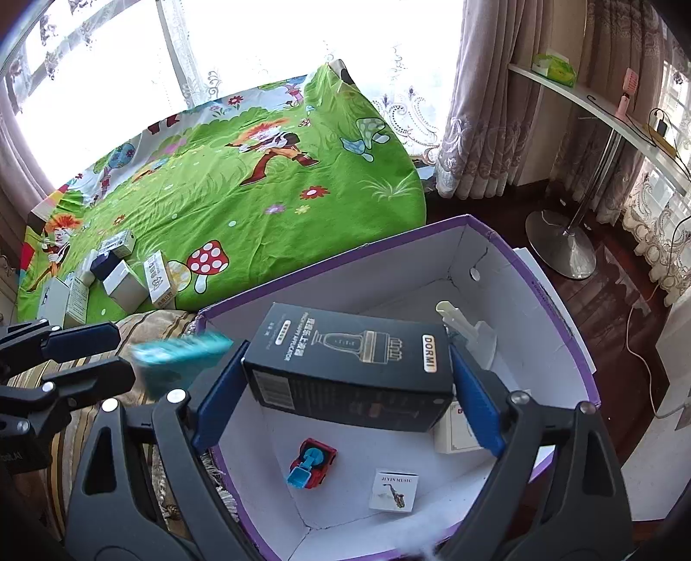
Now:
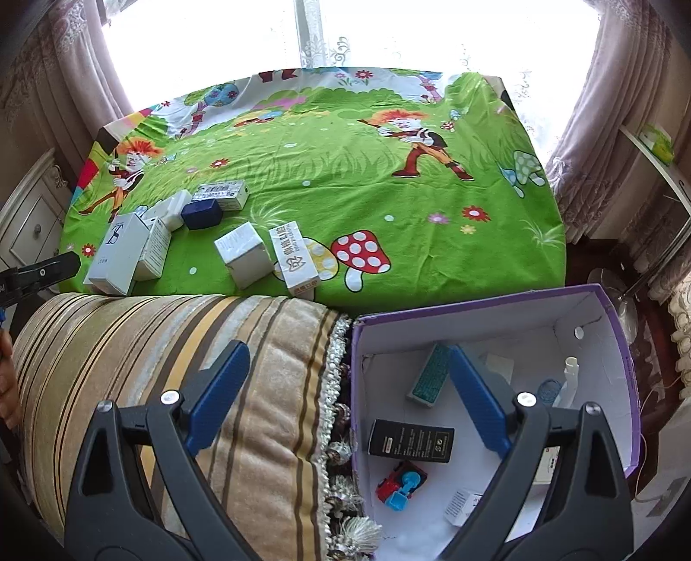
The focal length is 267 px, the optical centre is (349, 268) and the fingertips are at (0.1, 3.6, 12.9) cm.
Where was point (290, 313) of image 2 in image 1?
[149, 319]
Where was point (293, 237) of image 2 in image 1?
[157, 263]
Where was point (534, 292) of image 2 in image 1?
[369, 245]
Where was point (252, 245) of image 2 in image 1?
[123, 276]
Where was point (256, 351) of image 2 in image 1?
[118, 349]
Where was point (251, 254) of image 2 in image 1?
[123, 284]
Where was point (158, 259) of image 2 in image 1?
[80, 309]
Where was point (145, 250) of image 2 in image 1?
[68, 304]
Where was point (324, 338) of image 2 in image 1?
[175, 335]
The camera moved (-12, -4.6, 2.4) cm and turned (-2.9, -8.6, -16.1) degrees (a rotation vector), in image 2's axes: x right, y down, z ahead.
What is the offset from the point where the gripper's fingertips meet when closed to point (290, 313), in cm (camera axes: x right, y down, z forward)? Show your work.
In image 1: (149, 319)
Lens distortion: too large to triangulate
Depth ~ 20.1 cm
Right of the camera ~ -4.6 cm
Down from the camera ~ 3.5 cm
Offset = (right, down, depth) - fingertips = (-4.6, 3.5, 20.1) - (0.1, 3.6, 12.9) = (-4.7, -0.1, 7.2) cm
If I closed now, would that point be between the fingertips? no
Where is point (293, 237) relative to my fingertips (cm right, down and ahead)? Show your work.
In image 1: (157, 263)
Lens distortion: too large to triangulate
Depth ~ 25.9 cm
Right of the camera ~ -5.6 cm
Down from the camera ~ -3.0 cm
Offset = (right, down, depth) - fingertips = (-5.6, -3.0, 25.9) - (0.1, 3.6, 12.9) = (-5.7, -6.6, 13.0) cm
If I closed now, would that point be between the fingertips? no
